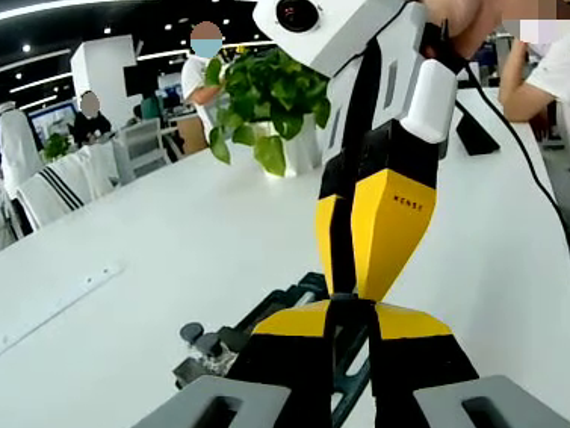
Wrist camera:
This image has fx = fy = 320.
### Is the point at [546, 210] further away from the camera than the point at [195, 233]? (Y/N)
N

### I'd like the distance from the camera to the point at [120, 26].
457.1cm

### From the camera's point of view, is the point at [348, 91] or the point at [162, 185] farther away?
The point at [162, 185]

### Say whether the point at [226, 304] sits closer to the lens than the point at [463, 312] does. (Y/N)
N

